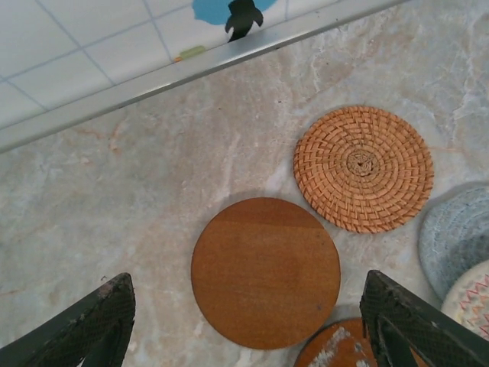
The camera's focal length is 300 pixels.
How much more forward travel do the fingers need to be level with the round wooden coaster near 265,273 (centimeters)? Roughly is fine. 10
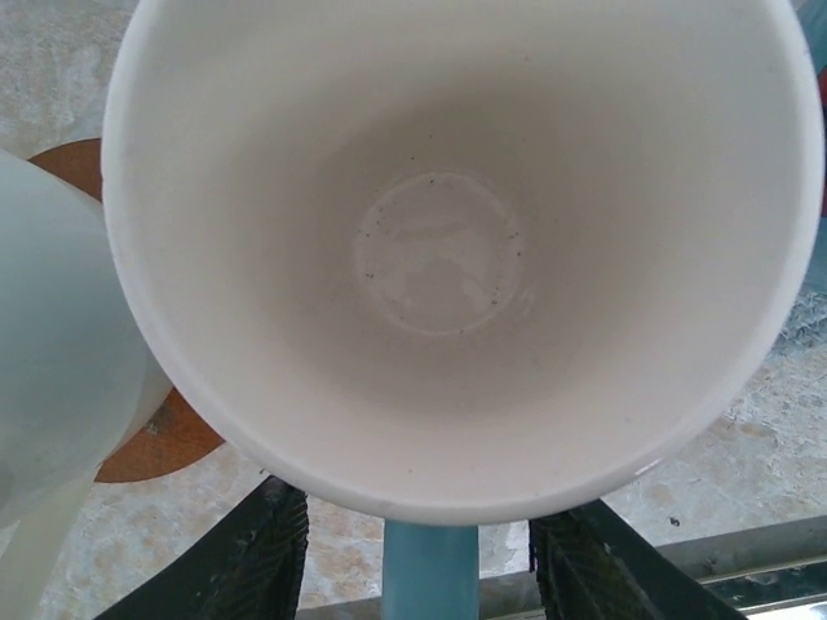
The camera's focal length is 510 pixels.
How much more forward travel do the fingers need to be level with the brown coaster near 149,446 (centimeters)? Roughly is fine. 5
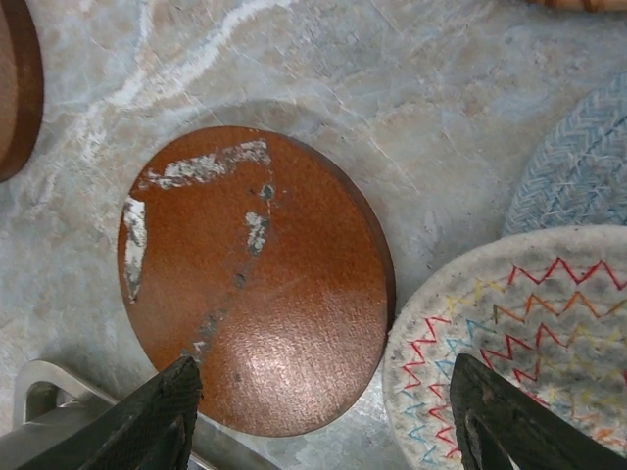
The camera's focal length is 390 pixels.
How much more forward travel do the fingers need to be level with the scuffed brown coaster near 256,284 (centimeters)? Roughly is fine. 4
